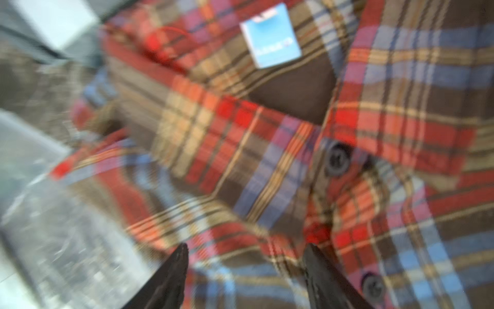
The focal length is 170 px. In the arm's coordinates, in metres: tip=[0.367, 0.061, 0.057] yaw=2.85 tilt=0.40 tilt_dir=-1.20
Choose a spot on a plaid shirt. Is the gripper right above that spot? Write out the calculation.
Plaid shirt: at (419, 60)
Where the gripper would land: (252, 236)
Gap right in the picture ≈ 0.071 m
Gap up in the picture ≈ 0.090 m
Picture right, in the arm's axes = (cos(yaw), sin(yaw)) = (cos(2.85), sin(2.85)) = (-0.958, 0.287)
Picture up, in the arm's axes = (-sin(yaw), cos(yaw)) = (-0.287, -0.958)
Move = gap right × picture right + gap up × picture up = 0.071 × (-0.958, 0.287) + 0.090 × (-0.287, -0.958) = (-0.094, -0.066) m
New position = tip + move = (0.367, 0.061) + (-0.094, -0.066) = (0.273, -0.005) m
Distance to move = √((-0.094)² + (-0.066)²) = 0.115 m
Lined up (within 0.02 m)? 0.115 ≥ 0.02, so no
